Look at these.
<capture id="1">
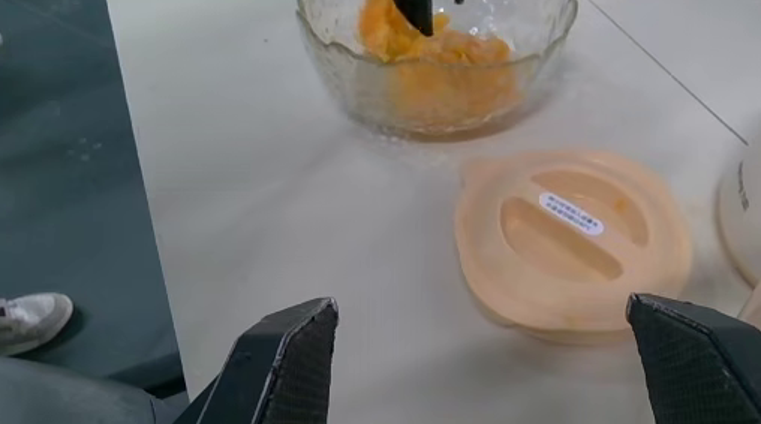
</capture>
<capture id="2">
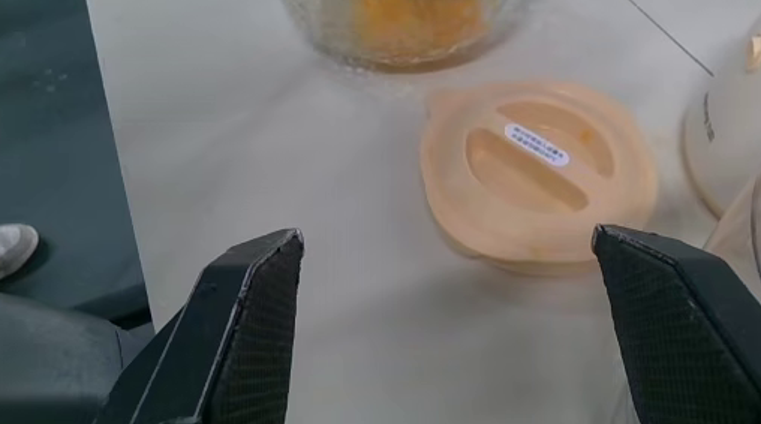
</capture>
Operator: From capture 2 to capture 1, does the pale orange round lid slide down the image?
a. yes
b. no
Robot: a. yes
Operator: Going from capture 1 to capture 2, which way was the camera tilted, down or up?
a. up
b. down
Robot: b. down
